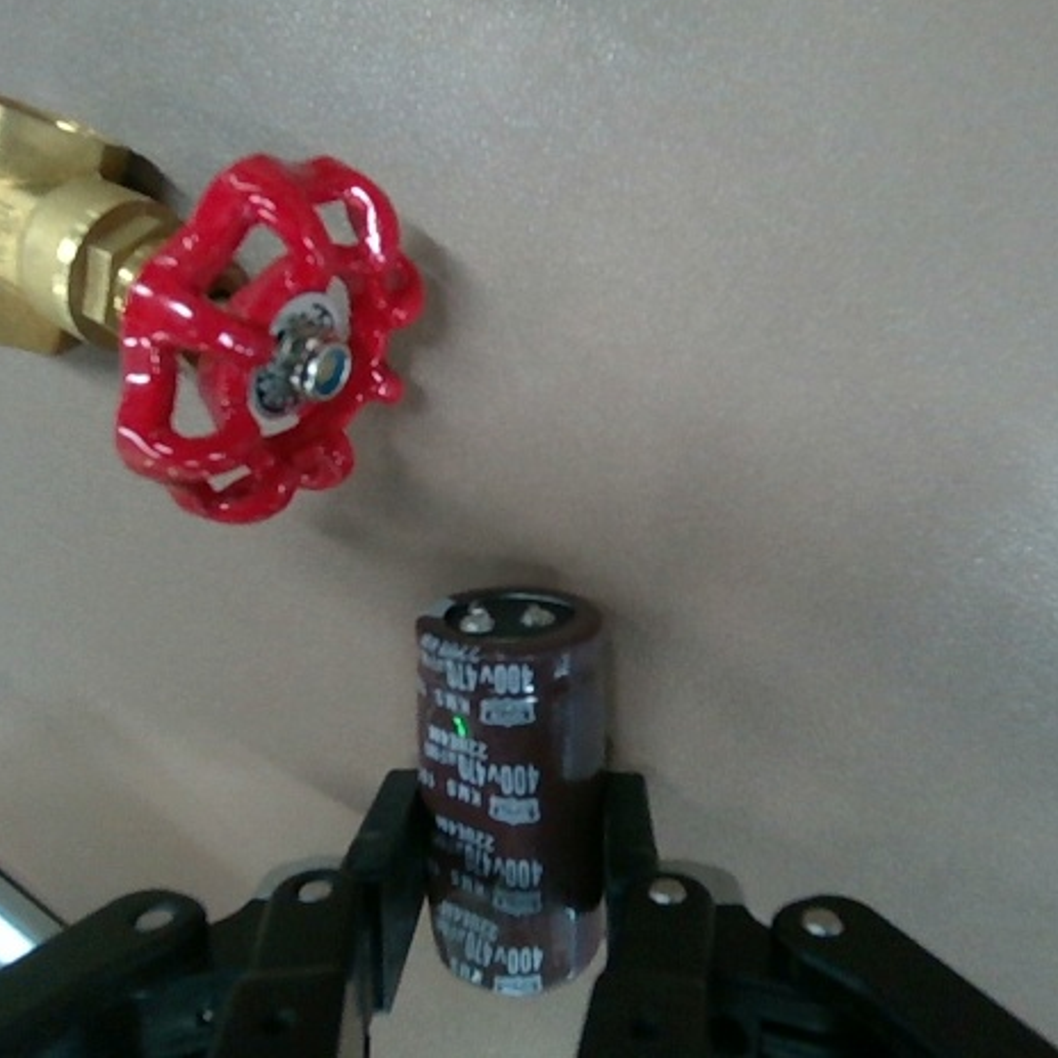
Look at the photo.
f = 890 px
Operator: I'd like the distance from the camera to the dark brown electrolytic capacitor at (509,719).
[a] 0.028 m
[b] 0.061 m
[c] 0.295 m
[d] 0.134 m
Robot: d
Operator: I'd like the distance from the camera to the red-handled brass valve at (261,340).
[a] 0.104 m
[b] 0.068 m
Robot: a
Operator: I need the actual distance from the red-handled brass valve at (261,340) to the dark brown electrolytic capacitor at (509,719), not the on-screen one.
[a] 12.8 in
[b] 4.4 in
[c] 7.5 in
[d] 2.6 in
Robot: d
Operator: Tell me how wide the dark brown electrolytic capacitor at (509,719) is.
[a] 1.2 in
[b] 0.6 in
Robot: a
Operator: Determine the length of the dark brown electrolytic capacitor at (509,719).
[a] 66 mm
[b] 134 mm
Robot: a
